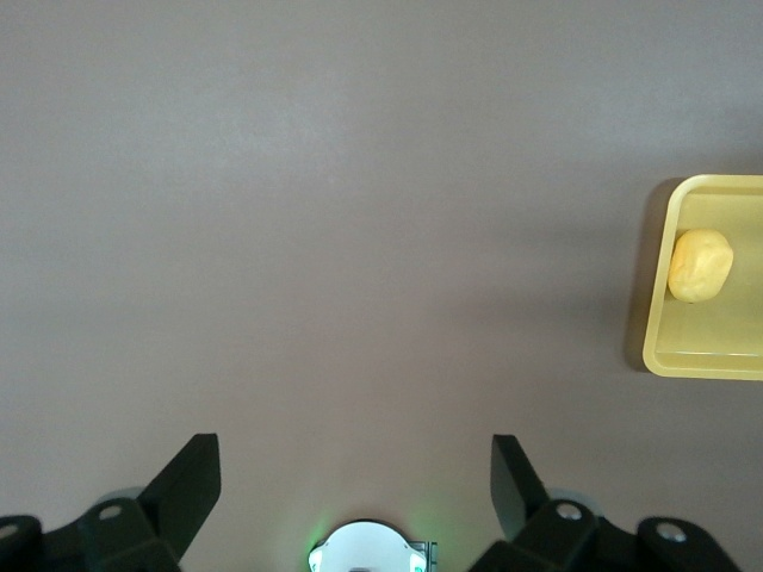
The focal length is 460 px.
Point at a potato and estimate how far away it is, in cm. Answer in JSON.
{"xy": [700, 263], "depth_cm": 54.5}
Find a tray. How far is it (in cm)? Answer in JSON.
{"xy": [714, 353], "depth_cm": 61.5}
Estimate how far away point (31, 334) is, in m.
0.687
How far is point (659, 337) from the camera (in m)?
0.616
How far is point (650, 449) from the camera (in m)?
0.654
